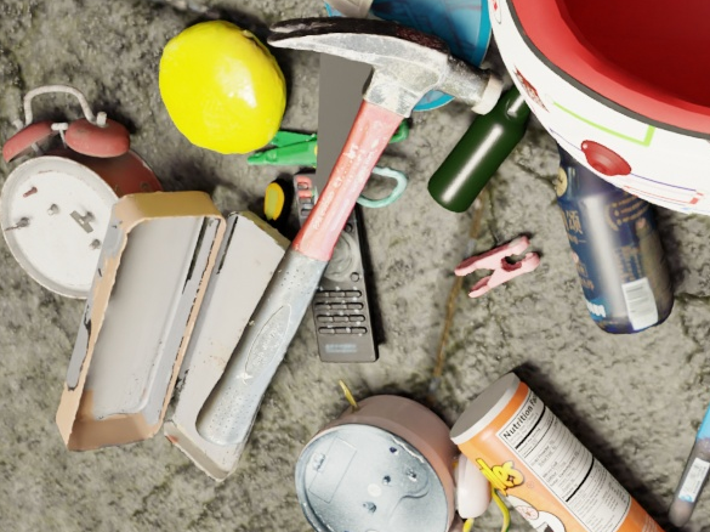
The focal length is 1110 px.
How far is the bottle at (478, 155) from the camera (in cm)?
71.0
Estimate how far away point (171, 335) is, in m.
0.743
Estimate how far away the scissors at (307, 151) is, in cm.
75.7
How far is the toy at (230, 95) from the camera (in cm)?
75.3
